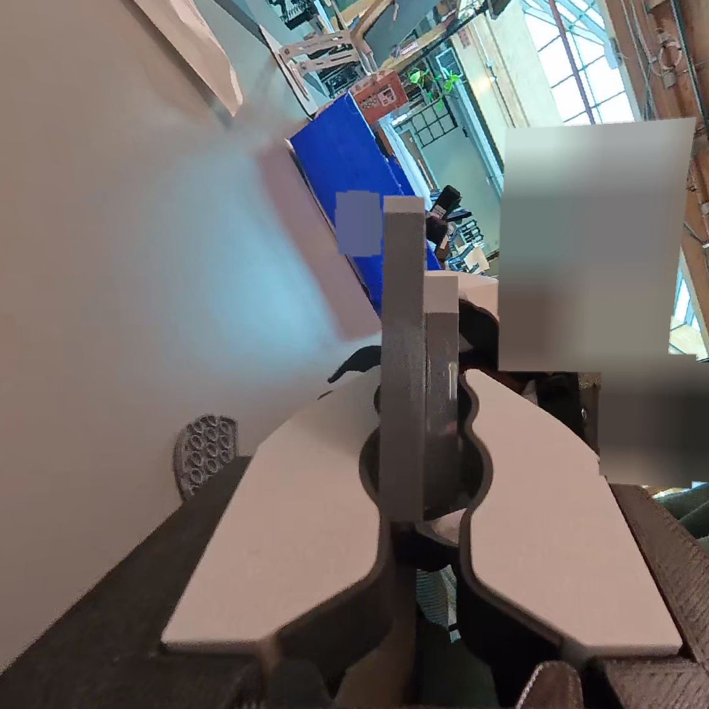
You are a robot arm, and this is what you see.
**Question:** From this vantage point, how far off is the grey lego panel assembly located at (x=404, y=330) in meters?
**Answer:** 0.094 metres

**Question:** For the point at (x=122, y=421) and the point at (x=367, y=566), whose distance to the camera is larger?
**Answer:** the point at (x=122, y=421)

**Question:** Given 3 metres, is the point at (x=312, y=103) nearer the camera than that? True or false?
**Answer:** true

